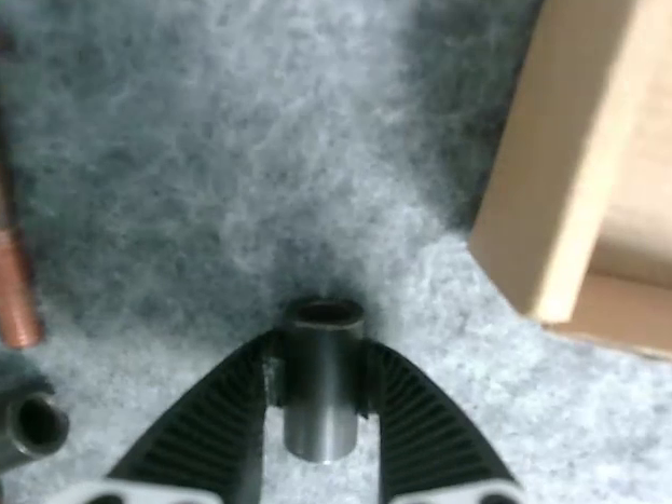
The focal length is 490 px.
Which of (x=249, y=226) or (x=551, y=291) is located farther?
(x=249, y=226)

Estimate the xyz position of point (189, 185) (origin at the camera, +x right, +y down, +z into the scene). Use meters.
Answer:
(-0.032, -0.014, 0.106)

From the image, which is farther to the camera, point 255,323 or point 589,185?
point 255,323

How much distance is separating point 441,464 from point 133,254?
3.10 inches

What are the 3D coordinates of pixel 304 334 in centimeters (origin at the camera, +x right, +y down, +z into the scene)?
(-0.6, 1.7, 10.1)

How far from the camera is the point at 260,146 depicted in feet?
0.340

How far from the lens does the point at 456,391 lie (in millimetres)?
118

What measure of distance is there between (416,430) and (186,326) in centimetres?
5.9

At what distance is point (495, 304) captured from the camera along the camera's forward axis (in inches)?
4.39

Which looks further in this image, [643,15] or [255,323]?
[255,323]

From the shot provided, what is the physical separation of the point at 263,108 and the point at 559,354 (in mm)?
88

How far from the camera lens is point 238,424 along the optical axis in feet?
0.301

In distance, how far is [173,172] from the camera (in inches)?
4.17

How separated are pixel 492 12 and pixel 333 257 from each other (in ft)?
0.194

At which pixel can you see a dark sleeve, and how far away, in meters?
(319,409), 0.105 meters

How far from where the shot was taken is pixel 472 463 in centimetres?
8.2

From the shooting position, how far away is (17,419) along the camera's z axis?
0.116 meters

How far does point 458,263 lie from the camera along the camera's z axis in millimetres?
109
